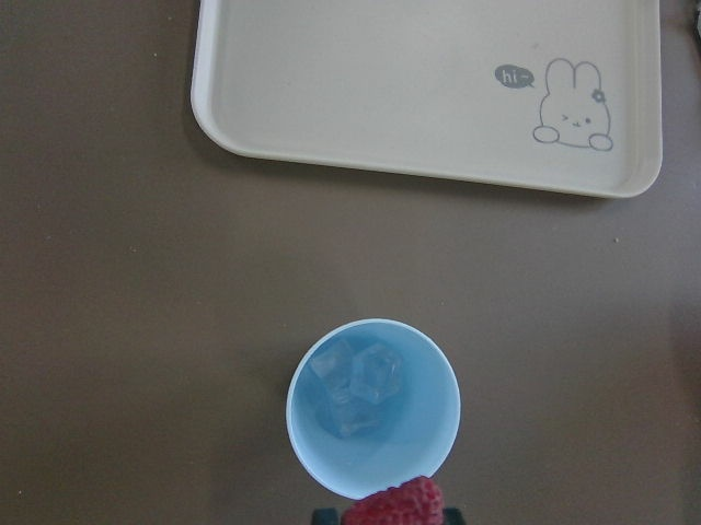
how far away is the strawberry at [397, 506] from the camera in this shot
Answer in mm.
145 millimeters

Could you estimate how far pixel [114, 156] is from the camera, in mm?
286 millimeters

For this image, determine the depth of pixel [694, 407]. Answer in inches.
13.4 inches

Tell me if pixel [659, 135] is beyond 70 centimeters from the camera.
no

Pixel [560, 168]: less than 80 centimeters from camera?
yes

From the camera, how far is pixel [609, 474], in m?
0.323 meters

